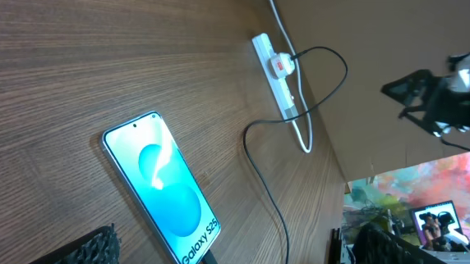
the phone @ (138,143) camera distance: 23.3 cm
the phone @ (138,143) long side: 14.6 cm
